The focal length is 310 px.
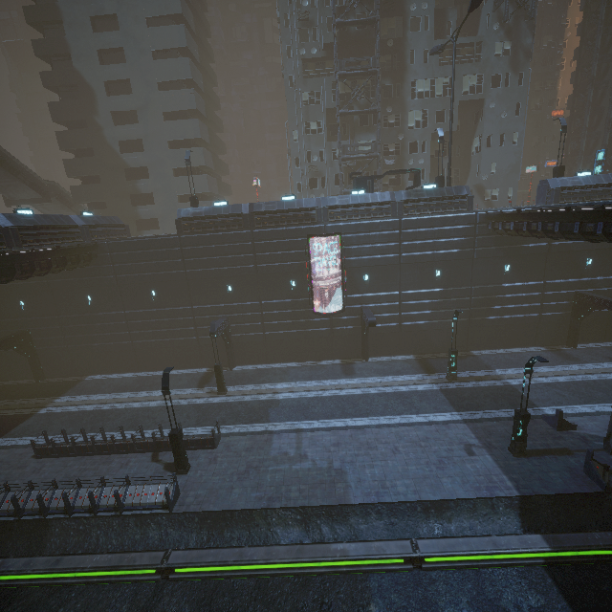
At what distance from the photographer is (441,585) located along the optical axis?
11.4 m

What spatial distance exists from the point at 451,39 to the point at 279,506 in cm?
3431

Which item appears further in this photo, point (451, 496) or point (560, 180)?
point (560, 180)

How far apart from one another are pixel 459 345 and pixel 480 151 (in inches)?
975

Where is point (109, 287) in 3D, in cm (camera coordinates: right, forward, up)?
(-1696, 2641, 161)

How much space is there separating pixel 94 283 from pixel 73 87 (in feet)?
86.0

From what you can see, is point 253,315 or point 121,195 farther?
point 121,195

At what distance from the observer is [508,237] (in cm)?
2466

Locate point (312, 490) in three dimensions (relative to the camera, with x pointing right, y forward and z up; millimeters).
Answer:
(296, 14562, -8760)

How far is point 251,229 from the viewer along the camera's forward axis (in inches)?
991

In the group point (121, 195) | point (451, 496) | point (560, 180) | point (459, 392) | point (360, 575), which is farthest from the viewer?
point (121, 195)

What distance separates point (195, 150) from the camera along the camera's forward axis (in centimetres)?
3619

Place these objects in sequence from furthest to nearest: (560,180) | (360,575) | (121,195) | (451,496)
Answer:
1. (121,195)
2. (560,180)
3. (451,496)
4. (360,575)

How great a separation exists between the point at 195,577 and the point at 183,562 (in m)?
0.75

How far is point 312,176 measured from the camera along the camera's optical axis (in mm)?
36875

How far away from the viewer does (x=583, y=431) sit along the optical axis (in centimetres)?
1686

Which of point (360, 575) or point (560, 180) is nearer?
point (360, 575)

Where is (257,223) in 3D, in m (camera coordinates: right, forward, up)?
(-3.97, 25.16, 6.80)

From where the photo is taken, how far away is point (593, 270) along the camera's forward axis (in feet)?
83.6

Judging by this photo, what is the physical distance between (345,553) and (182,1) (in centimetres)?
4957

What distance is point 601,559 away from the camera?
38.2ft

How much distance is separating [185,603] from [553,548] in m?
14.0

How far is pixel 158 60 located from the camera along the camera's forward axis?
3381 cm
